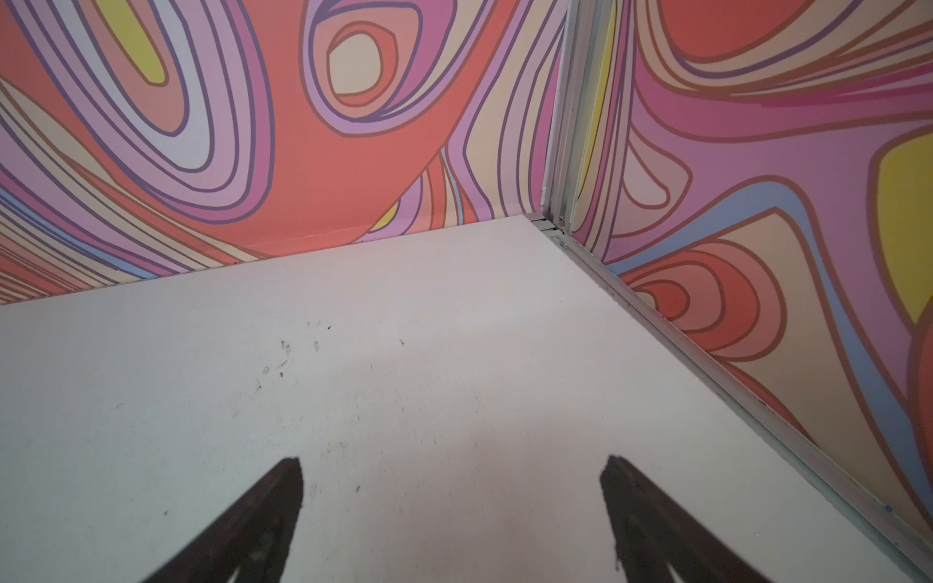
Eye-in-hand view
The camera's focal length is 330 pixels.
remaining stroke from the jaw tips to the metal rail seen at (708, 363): 16.9 cm
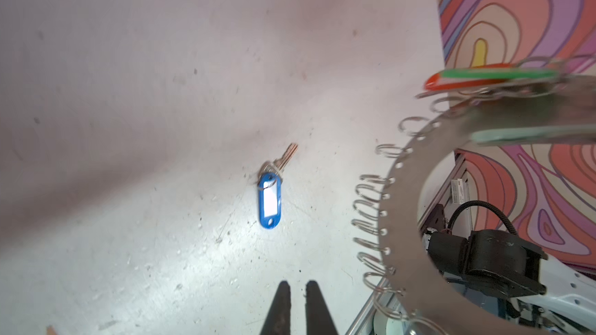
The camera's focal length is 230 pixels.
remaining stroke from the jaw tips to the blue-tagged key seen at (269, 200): 11.5 cm
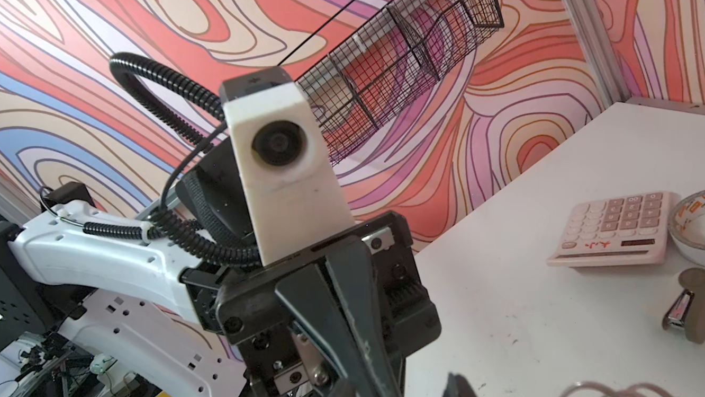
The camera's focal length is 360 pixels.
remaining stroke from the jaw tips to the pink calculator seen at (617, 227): 31.1 cm
